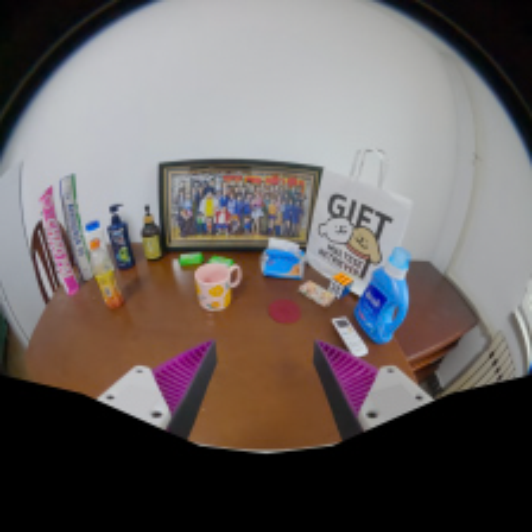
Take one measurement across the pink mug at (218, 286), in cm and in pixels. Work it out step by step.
Physical span ≈ 12.4 cm
Endpoints: (218, 264), (218, 309)
Span in the image = 309 − 264 = 45 px
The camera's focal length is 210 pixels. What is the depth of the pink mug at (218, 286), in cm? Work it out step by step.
Distance = focal length × physical span / span in the image = 210 × 12.4 / 45 = 57.9 cm
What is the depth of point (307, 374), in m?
0.395
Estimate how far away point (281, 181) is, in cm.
73.1
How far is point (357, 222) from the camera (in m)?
0.574
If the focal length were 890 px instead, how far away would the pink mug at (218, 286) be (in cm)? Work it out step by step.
Distance = focal length × physical span / span in the image = 890 × 12.4 / 45 = 245.2 cm
